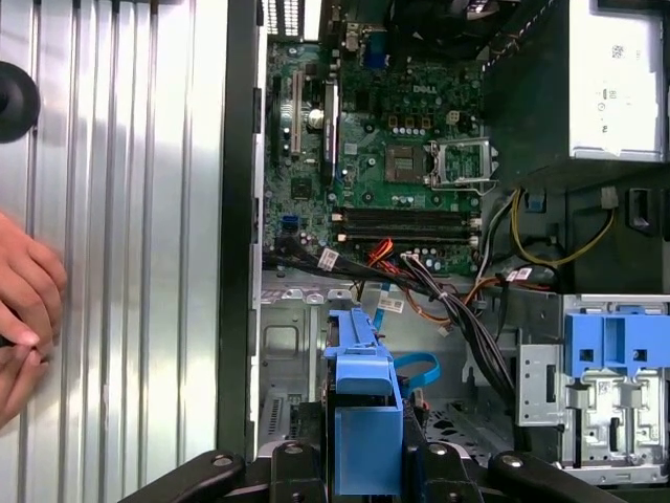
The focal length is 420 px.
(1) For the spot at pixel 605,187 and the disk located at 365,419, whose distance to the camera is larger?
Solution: The spot at pixel 605,187
